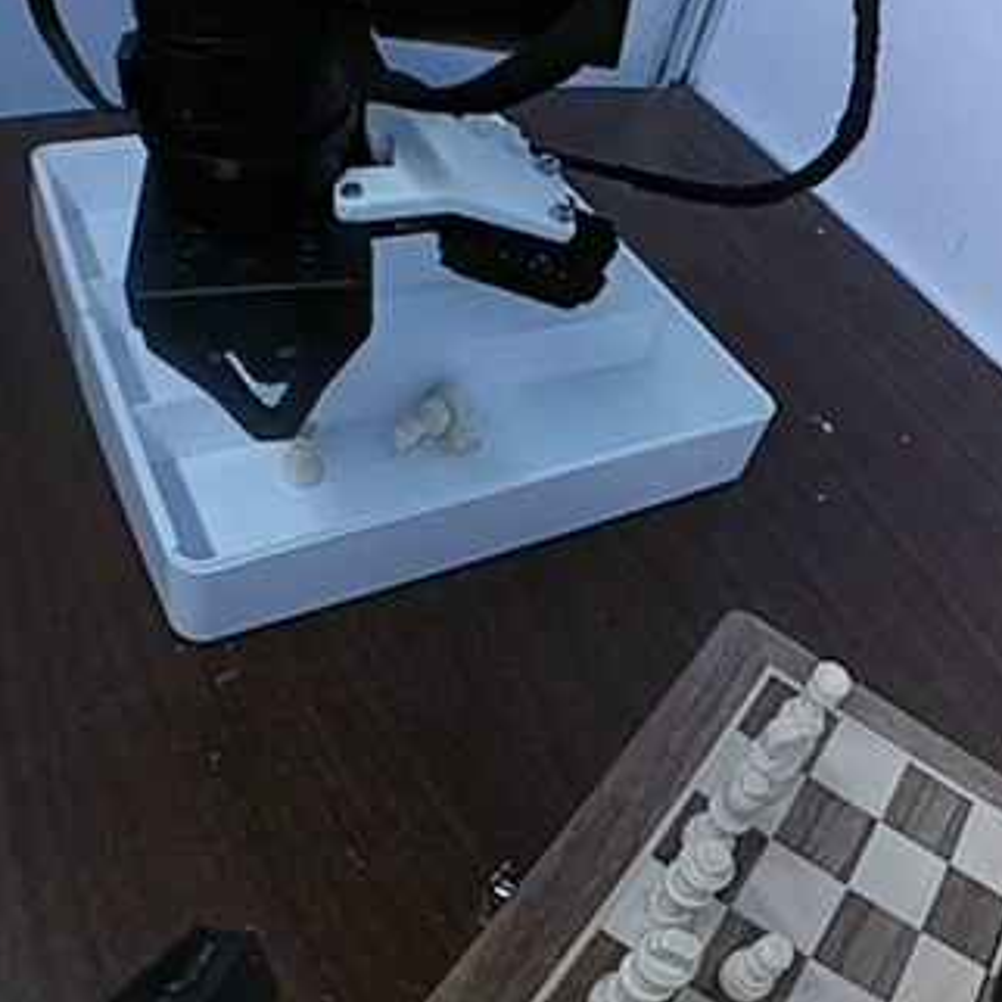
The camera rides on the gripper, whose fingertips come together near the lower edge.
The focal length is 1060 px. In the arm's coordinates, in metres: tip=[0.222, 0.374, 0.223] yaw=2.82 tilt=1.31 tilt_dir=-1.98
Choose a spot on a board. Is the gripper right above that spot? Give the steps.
Board: pixel (552, 950)
Going straight down, the gripper lands: below the picture
Error right in the picture: about 0.033 m
Error up in the picture: about 0.081 m
Picture right, in the arm's axes = (cos(yaw), sin(yaw)) = (cos(2.82), sin(2.82)) = (-0.949, 0.316)
Picture up, in the arm's axes = (-sin(yaw), cos(yaw)) = (-0.316, -0.949)
Move = error right * picture right + error up * picture up = 0.033 * (-0.949, 0.316) + 0.081 * (-0.316, -0.949) = (-0.057, -0.066) m
Target = tip + move = (0.222, 0.374) + (-0.057, -0.066) = (0.165, 0.308) m
Length of the move = sqrt((-0.057)^2 + (-0.066)^2) = 0.087 m
Lined up (within 0.02 m)? 0.087 >= 0.02, so no
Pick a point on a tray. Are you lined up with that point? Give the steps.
Tray: pixel (502, 511)
Going straight down, the gripper lands: below the picture
Error right in the picture: about 0.008 m
Error up in the picture: about 0.245 m
Picture right, in the arm's axes = (cos(yaw), sin(yaw)) = (cos(2.82), sin(2.82)) = (-0.949, 0.316)
Picture up, in the arm's axes = (-sin(yaw), cos(yaw)) = (-0.316, -0.949)
Move = error right * picture right + error up * picture up = 0.008 * (-0.949, 0.316) + 0.245 * (-0.316, -0.949) = (-0.085, -0.230) m
Target = tip + move = (0.222, 0.374) + (-0.085, -0.230) = (0.137, 0.144) m
Length of the move = sqrt((-0.085)^2 + (-0.230)^2) = 0.245 m
Lined up (within 0.02 m)? 0.245 >= 0.02, so no
